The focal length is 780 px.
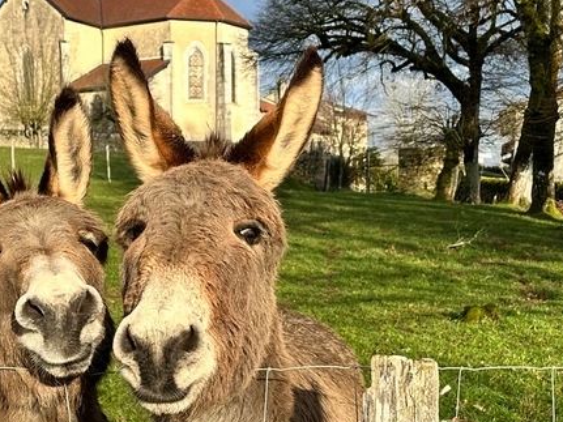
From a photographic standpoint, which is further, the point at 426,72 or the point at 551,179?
the point at 426,72

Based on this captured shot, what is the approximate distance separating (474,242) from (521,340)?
8721 millimetres

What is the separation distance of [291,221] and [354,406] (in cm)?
1750

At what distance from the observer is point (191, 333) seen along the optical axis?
7.20ft

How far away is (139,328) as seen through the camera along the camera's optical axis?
7.01ft

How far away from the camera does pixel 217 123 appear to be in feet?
15.3

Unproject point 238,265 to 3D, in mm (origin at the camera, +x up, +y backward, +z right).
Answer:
(-186, -2608, -147)

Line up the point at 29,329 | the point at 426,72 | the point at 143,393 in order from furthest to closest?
the point at 426,72
the point at 29,329
the point at 143,393

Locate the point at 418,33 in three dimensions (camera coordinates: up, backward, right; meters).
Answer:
(7.42, -34.57, 5.70)

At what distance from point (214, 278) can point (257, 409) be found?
0.63m

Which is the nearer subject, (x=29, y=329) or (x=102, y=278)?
(x=29, y=329)

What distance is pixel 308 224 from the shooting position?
68.6 feet

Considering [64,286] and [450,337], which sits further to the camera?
[450,337]

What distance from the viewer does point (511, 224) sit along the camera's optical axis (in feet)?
75.5

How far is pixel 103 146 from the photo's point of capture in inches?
1816

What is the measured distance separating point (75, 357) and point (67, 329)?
4.2 inches

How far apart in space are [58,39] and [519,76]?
36913 mm

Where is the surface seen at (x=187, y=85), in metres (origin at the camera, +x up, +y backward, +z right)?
(10.15, -64.62, -7.78)

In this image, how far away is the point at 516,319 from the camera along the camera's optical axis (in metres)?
11.2

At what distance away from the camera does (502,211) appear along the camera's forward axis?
2819 cm

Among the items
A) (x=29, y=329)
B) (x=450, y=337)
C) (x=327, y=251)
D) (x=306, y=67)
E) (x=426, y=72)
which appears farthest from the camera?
(x=426, y=72)

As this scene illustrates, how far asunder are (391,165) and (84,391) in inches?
1761

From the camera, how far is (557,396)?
7671 mm
